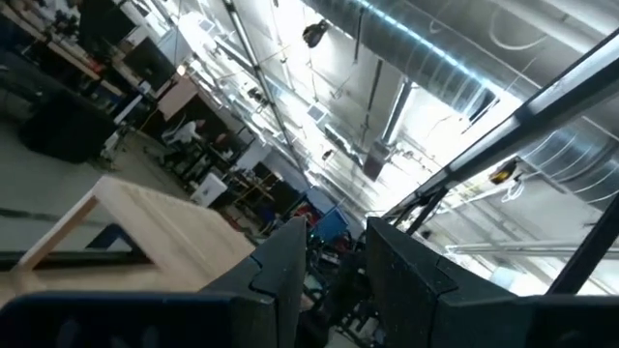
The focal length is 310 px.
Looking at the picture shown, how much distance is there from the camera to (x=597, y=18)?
4.550 ft

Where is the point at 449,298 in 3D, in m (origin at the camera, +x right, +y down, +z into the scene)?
(0.026, 0.023, 0.058)

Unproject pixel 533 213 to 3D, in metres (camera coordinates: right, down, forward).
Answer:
(2.532, 0.416, 3.536)

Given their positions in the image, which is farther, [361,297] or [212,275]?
[361,297]

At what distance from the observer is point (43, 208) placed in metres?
2.141

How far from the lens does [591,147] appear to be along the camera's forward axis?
6.268 feet

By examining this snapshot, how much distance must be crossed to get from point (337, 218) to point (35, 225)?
8.069 ft

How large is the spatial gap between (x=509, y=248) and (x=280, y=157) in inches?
141.98

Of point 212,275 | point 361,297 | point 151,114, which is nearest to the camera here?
point 212,275

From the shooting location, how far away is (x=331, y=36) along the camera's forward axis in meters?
3.496

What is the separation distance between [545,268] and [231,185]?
4546 mm

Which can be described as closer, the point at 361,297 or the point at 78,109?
the point at 361,297

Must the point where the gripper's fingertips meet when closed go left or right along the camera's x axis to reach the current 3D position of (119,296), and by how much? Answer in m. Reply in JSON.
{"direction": "left", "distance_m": 0.032}

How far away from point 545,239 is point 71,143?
523.8 cm

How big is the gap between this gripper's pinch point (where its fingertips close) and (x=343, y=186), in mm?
5184

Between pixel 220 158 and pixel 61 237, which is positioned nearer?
pixel 61 237

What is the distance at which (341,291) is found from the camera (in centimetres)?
67.1

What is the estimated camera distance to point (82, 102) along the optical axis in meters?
2.905

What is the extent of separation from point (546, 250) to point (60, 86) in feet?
17.914

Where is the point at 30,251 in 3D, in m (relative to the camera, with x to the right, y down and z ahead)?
(-0.366, 0.098, 0.404)

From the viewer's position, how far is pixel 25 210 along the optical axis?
6.493 feet

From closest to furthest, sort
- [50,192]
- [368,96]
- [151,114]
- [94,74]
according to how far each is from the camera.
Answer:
1. [50,192]
2. [94,74]
3. [368,96]
4. [151,114]

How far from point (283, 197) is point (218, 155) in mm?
1328

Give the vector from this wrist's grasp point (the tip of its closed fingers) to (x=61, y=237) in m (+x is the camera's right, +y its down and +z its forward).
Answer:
(-0.346, 0.062, 0.307)

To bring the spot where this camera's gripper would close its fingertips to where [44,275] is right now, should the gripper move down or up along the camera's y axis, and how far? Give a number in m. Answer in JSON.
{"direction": "down", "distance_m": 0.120}

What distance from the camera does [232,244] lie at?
2.094 ft

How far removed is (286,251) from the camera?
7.7 cm
